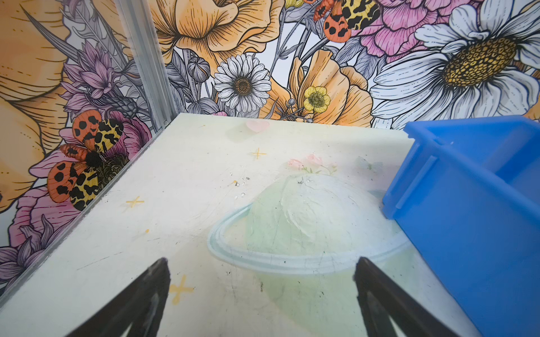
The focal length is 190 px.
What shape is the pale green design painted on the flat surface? It is a round shape with a curved ring around it, like a ringed planet.
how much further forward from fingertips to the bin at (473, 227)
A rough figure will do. 2 inches.
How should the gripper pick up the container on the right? It should grip one of the container's thin upper edges and lift it slowly while keeping it level.
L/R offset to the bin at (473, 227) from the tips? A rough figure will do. Right 7 inches.
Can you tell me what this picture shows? A gripper's two dark fingers reach over a pale surface decorated with a ringed planet, with a blue plastic bin on the right and a colorful flower and ladybug pattern behind.
